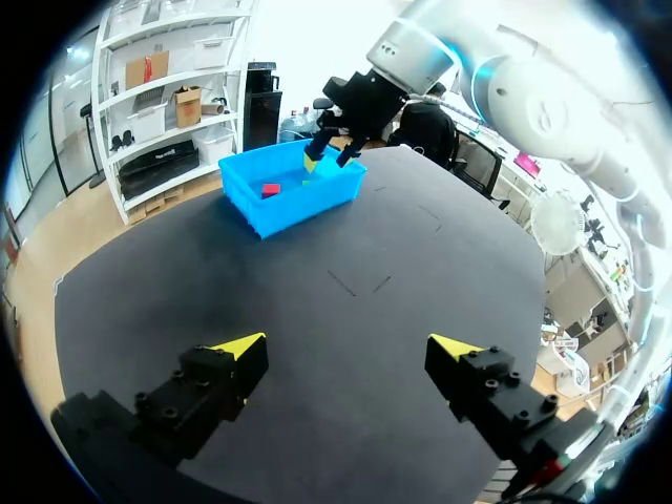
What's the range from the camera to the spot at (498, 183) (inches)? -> Around 85 in.
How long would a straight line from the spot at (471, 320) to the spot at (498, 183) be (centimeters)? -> Around 270 cm.
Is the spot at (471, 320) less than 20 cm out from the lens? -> No.
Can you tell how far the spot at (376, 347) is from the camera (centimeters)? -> Around 25 cm.
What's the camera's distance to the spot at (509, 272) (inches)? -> Around 16 in.
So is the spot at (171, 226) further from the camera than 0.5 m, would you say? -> No.
